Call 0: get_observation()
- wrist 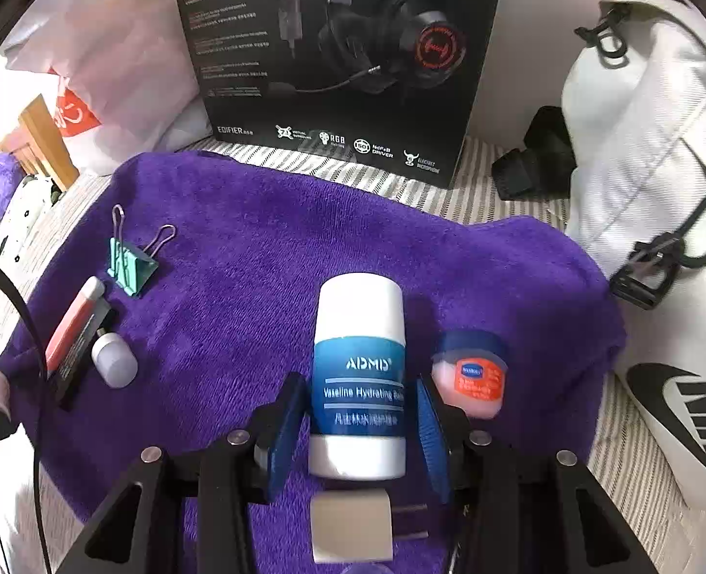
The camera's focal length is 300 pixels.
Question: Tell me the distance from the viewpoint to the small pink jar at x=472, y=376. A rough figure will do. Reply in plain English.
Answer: Depth: 109 mm.

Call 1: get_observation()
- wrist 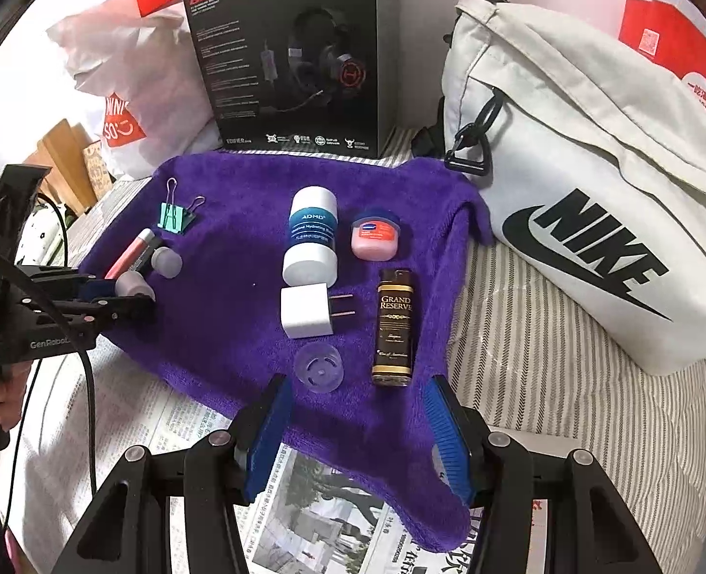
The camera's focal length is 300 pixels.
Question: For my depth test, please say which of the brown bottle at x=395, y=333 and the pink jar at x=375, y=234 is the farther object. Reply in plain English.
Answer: My answer is the pink jar.

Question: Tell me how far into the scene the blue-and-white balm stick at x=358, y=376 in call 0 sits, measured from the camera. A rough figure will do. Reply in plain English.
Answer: That's 96 mm.

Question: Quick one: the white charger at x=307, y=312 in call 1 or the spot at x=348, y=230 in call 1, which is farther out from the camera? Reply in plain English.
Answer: My answer is the spot at x=348, y=230 in call 1.

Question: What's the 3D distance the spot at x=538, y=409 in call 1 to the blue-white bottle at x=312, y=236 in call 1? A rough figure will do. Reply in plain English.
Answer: It's about 186 mm.

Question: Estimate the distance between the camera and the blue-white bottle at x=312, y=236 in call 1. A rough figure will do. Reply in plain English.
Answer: I'd say 191 mm.

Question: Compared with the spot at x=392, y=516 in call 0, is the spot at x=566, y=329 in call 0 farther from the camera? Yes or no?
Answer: yes

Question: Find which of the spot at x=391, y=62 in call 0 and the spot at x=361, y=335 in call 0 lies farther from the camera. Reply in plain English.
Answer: Looks like the spot at x=391, y=62 in call 0.

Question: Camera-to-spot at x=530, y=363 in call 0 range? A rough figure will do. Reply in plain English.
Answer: I'd estimate 119 mm.

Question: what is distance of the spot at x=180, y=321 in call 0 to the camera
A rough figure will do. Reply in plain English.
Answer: 143 mm.

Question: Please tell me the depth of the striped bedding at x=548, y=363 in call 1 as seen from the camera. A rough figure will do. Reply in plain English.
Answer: It's about 170 mm away.

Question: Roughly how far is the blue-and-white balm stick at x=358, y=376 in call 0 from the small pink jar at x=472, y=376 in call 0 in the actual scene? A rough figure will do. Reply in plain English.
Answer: They're about 48 mm apart.

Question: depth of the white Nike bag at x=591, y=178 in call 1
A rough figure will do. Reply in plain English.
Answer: The white Nike bag at x=591, y=178 in call 1 sits about 128 mm away.

